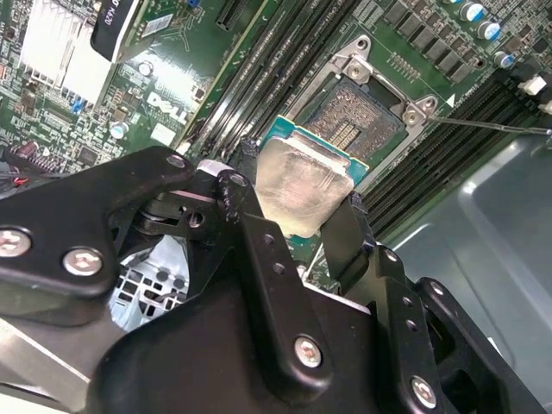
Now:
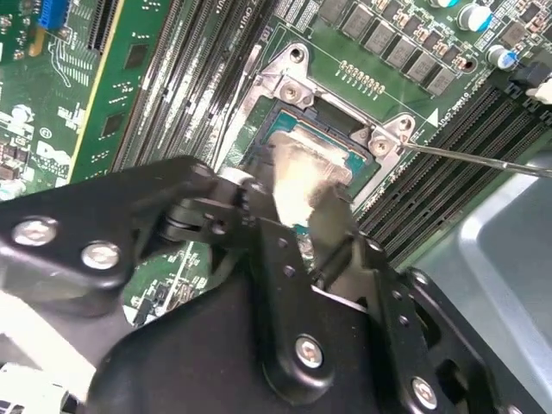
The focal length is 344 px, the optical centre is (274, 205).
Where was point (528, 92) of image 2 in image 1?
[519, 85]
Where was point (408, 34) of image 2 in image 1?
[442, 37]
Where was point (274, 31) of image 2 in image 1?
[349, 25]
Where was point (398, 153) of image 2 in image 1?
[423, 125]
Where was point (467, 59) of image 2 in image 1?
[479, 59]
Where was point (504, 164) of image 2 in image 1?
[502, 126]
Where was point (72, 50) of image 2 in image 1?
[198, 23]
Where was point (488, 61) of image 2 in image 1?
[494, 62]
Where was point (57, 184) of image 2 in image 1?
[155, 129]
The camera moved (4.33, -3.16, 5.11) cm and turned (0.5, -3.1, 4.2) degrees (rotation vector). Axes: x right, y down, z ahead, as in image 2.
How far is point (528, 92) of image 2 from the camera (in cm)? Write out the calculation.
Match in image 1: (519, 85)
Lens distortion: small
Without the rotation = (519, 85) rotated by (-0.5, 3.1, -4.2) degrees = (537, 65)
Shift in y = 65 - 92 = -27 px
Pixels from centre = 65 - 205 = -140 px
Depth = (focal length * move down - pixels from centre * move ahead) / shift = (344 * (-3.16) - (-140) * 5.11) / (-27) = (-1087.04 - (-715.4)) / (-27) = -371.64 / (-27) = 13.8 cm
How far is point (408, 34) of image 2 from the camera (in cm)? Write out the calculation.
Match in image 1: (442, 37)
Lens distortion: small
Without the rotation = (442, 37) rotated by (-0.5, 3.1, -4.2) degrees = (452, 23)
Shift in x = 452 - 408 = 44 px
Pixels from centre = 452 - 274 = 178 px
Depth = (focal length * move right - pixels from centre * move ahead) / shift = (344 * 4.33 - 178 * 5.11) / 44 = (1489.52 - 909.58) / 44 = 579.94 / 44 = 13.2 cm
